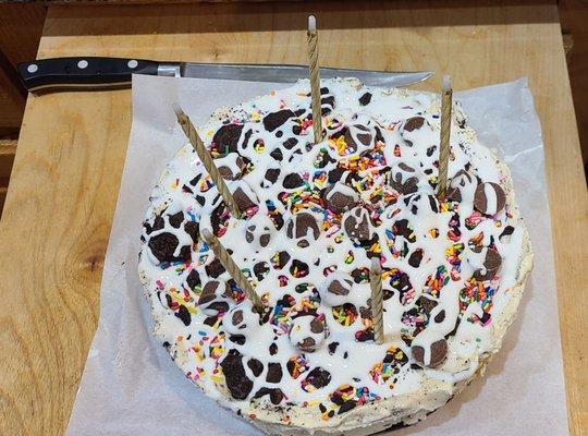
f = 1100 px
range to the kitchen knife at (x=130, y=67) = 816mm
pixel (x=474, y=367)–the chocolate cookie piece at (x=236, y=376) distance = 142mm
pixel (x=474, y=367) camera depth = 654mm
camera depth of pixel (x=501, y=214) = 687mm
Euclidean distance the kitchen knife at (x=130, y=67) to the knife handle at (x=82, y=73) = 37mm
